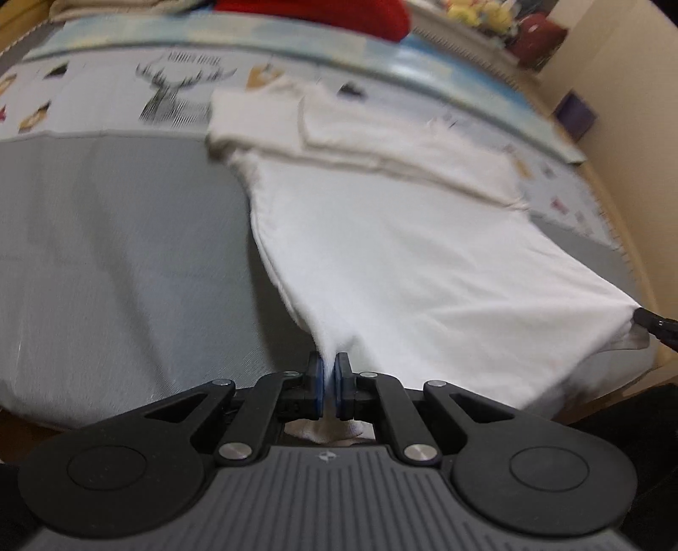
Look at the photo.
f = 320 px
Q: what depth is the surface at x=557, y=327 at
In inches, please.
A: about 9.8 inches
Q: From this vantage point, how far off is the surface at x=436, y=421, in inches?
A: about 3.2 inches
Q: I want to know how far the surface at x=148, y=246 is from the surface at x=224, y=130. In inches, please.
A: about 7.1 inches
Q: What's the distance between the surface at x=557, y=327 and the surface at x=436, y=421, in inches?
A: about 9.9 inches
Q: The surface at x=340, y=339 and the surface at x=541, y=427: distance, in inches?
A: about 4.8 inches
